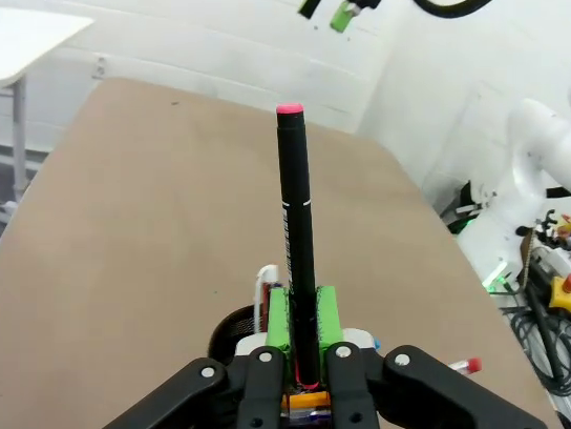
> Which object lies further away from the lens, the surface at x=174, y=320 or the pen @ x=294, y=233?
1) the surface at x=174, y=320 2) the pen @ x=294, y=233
1
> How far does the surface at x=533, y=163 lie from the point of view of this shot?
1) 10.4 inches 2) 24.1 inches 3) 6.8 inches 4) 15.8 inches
2
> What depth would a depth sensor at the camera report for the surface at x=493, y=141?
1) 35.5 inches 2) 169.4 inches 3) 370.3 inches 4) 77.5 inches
4
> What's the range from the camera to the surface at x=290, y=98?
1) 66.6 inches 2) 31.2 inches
1
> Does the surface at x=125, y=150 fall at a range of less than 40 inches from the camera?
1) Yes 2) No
1
